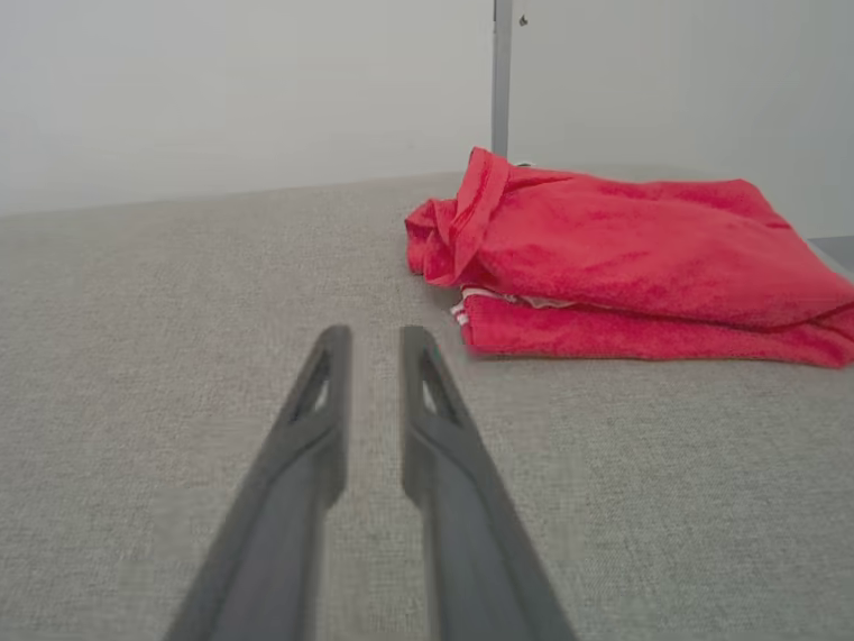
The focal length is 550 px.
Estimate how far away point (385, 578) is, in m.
0.194
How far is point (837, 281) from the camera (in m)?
0.276
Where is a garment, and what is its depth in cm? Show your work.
Location: (606, 269)
Opposite edges: (407, 248), (823, 264)
Apparent size = √((823 − 407)² + (264 − 248)²) = 416 px
Actual size ≈ 22.7 cm
Depth = focal length × actual size / apparent size = 550 × 22.7 / 416 = 30.0 cm
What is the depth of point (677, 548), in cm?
19.6
